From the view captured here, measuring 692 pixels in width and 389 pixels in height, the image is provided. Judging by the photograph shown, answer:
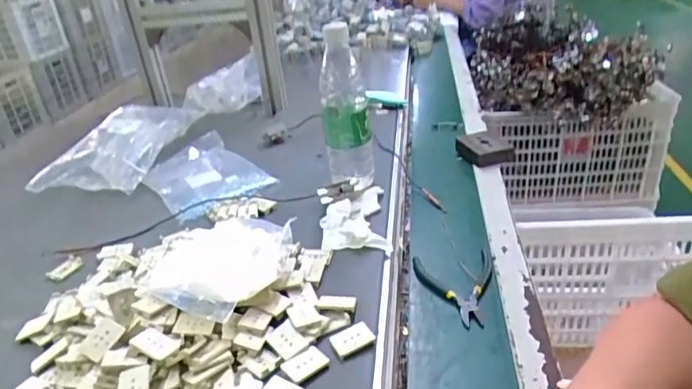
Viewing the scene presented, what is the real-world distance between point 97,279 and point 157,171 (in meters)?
0.280

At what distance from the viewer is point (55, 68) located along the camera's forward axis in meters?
2.330

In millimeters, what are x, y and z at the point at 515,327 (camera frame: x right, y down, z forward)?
(172, 135, 533)

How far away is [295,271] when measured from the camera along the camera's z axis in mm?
570

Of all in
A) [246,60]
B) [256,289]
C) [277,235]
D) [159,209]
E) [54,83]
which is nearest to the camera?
[256,289]

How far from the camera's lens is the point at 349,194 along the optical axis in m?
0.700

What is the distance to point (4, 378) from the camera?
49.7 centimetres

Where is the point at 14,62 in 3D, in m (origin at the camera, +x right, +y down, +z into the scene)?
(-1.371, -0.547, 2.168)

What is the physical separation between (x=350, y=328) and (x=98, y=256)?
350 mm

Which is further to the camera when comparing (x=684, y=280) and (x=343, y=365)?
(x=343, y=365)

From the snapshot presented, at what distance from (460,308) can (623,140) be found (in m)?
1.212

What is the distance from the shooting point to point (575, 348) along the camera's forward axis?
102.3cm

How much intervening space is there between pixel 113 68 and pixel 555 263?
7.792 feet

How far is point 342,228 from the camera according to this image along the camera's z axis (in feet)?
2.056

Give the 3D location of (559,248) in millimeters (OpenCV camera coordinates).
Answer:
(382, 96, 936)

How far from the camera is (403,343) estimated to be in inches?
21.84

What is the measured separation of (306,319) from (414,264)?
0.590 ft

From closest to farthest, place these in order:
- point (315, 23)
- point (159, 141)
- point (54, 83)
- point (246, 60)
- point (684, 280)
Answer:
point (684, 280) < point (159, 141) < point (246, 60) < point (315, 23) < point (54, 83)

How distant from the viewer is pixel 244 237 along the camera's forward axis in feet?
1.872

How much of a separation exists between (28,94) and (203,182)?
1846 millimetres

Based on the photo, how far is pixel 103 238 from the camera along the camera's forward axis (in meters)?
0.697

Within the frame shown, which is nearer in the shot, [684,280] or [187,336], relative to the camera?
[684,280]

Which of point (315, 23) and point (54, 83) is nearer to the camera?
point (315, 23)
